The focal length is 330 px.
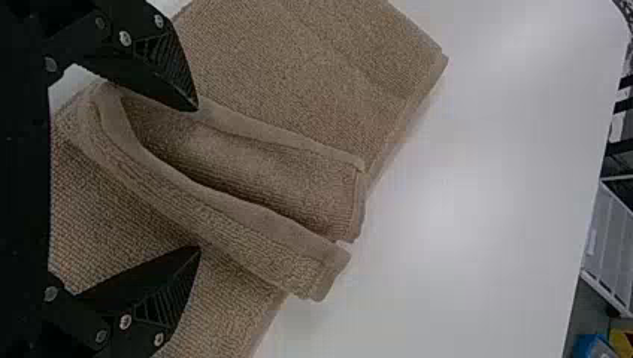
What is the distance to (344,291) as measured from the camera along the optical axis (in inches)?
8.75

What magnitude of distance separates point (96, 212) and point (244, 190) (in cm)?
7.6

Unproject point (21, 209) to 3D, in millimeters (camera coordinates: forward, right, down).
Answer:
(93, -86, 9)

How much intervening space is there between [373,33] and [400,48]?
0.02m

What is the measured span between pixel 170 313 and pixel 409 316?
0.17 metres

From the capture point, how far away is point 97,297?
13.0 centimetres

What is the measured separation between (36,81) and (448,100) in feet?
0.97

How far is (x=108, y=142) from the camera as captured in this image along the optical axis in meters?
0.16

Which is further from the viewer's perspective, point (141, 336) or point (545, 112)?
point (545, 112)

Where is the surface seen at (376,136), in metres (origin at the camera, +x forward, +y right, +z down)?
(0.237, 0.041, -0.030)

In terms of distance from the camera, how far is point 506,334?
272mm

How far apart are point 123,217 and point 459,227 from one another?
248 millimetres

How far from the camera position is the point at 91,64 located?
13.6cm

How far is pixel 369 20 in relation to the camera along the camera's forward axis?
0.830ft

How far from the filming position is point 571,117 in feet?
1.26

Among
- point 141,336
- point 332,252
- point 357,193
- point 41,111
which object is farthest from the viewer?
point 357,193

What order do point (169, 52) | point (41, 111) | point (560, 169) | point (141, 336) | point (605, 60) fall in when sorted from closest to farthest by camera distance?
point (41, 111)
point (141, 336)
point (169, 52)
point (560, 169)
point (605, 60)

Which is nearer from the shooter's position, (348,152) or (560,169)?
(348,152)

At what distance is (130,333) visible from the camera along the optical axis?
12.4 cm

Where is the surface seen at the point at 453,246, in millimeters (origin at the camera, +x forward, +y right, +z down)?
(269, 110, 58)

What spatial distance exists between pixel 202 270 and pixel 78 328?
7.9 cm

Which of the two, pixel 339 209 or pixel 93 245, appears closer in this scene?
pixel 93 245

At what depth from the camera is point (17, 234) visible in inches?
3.64
